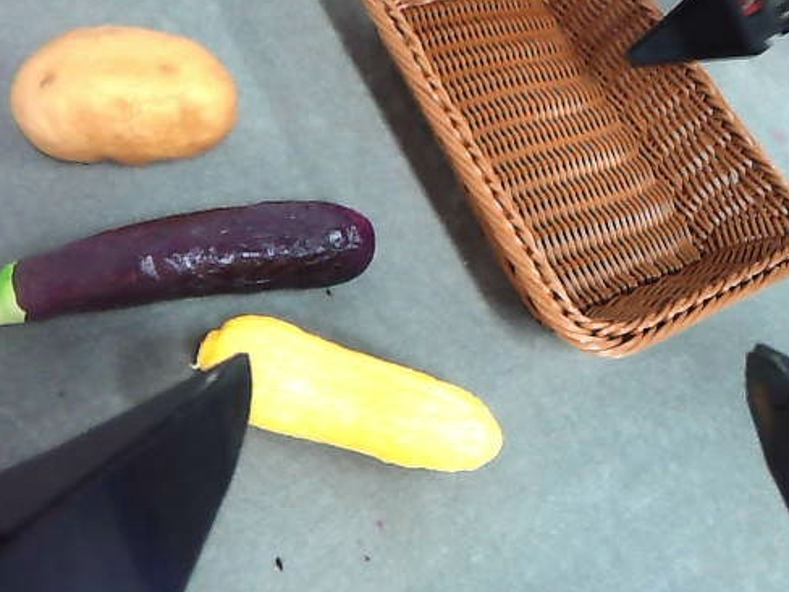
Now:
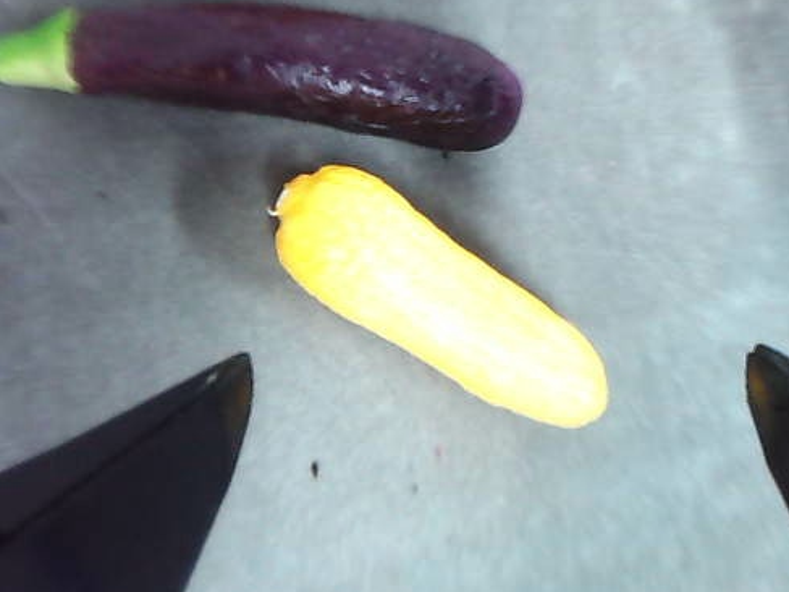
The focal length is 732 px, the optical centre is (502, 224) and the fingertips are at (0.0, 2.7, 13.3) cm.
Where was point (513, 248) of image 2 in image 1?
[403, 348]
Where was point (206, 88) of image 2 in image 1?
[123, 288]
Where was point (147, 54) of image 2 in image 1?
[74, 276]
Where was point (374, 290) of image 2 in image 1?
[284, 398]
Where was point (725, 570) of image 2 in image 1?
[653, 557]
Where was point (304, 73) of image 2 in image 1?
[196, 257]
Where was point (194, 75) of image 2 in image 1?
[113, 281]
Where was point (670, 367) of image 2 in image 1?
[558, 405]
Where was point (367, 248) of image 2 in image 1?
[271, 367]
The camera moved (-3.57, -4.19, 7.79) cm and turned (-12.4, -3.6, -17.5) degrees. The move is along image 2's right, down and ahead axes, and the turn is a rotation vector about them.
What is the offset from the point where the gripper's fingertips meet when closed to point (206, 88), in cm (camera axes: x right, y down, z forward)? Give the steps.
Match in image 1: (123, 288)
Lens distortion: small
With the camera's turn undone = (123, 288) rotated by (12.4, 3.6, 17.5) degrees = (194, 22)
Shift in y = 22 - 88 = -66 px
Pixels from centre = 22 - 224 = -202 px
Depth = (focal length * move down - pixels from centre * move ahead) / shift = (732 * (-4.19) - (-202) * 7.79) / (-66) = (-3067.08 - (-1573.58)) / (-66) = -1493.5 / (-66) = 22.6 cm
Right of the camera = (x - centre x) * depth / focal length = (206 - 502) * 22.6 / 732 = -9.1 cm
Down from the camera = (y - centre y) * depth / focal length = (88 - 224) * 22.6 / 732 = -4.2 cm
Offset = (right, down, depth) - fingertips = (-9.1, -4.2, 22.6) - (0.0, 2.7, 13.3) = (-9.1, -6.9, 9.3) cm
Is that point where the fingertips would close? no
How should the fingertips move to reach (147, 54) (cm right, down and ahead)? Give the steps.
Match in image 1: (74, 276)
Lens distortion: small
With the camera's turn undone = (74, 276) rotated by (12.4, 3.6, 17.5) degrees = (151, -4)
Shift in y = -4 - 54 = -58 px
Pixels from centre = -4 - 224 = -228 px
Depth = (focal length * move down - pixels from centre * move ahead) / shift = (732 * (-4.19) - (-228) * 7.79) / (-58) = (-3067.08 - (-1776.12)) / (-58) = -1290.96 / (-58) = 22.3 cm
Right of the camera ≈ -10.6 cm
Down from the camera ≈ -5.1 cm
Offset = (right, down, depth) - fingertips = (-10.6, -5.1, 22.3) - (0.0, 2.7, 13.3) = (-10.6, -7.8, 9.0) cm
Is that point where the fingertips would close? no
